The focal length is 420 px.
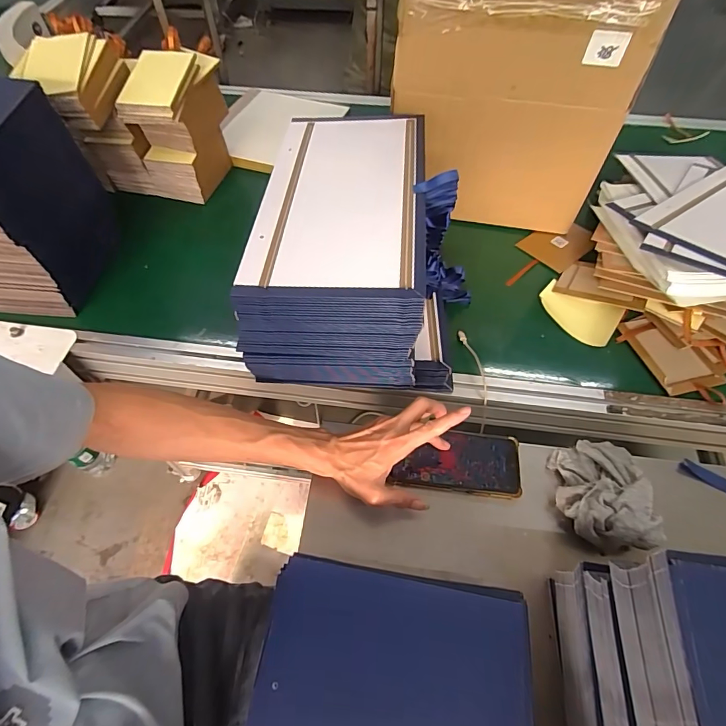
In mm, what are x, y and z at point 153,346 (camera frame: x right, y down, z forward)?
(-334, -26, 663)

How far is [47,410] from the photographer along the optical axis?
32.4 cm

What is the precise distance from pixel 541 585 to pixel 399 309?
0.353 metres

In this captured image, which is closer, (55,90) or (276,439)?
(276,439)

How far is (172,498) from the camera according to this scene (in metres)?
1.224

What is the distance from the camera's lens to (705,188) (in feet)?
2.398

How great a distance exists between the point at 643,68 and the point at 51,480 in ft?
5.264

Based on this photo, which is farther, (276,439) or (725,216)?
(725,216)

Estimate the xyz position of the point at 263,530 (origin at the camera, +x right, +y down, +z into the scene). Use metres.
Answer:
(-0.281, 0.474, 1.179)

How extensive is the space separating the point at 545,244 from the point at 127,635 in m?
0.870

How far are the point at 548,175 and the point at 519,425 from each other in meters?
0.441

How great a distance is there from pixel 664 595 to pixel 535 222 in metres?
0.673

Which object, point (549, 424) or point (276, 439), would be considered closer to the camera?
point (276, 439)

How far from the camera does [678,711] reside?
284 millimetres

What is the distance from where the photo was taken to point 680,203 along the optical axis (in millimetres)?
717

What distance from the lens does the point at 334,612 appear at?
364mm

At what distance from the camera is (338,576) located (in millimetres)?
377

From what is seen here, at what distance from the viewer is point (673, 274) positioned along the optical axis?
626mm

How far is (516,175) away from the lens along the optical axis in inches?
29.54

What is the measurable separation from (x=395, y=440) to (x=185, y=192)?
70.1 centimetres

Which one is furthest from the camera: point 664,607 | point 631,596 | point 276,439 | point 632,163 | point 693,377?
point 632,163

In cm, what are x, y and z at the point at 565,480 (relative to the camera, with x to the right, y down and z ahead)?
(25.2, 14.6, 51.8)

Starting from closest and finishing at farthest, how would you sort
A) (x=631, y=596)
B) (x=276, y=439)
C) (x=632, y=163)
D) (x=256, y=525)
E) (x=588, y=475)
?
(x=631, y=596), (x=276, y=439), (x=588, y=475), (x=632, y=163), (x=256, y=525)
